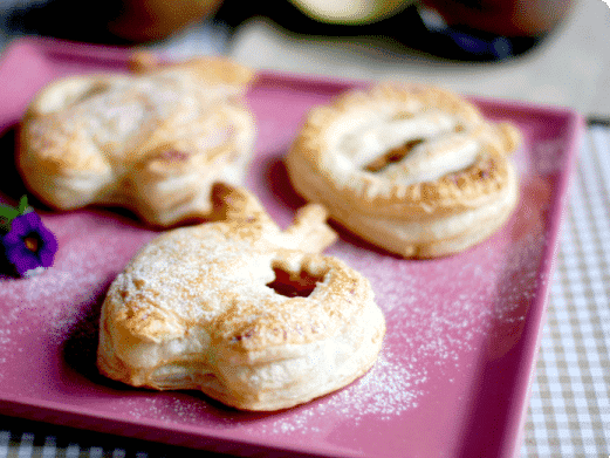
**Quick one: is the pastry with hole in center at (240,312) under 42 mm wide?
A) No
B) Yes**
A

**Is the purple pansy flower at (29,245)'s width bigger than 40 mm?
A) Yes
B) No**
B

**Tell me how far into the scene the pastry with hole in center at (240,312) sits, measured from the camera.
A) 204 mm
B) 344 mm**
B

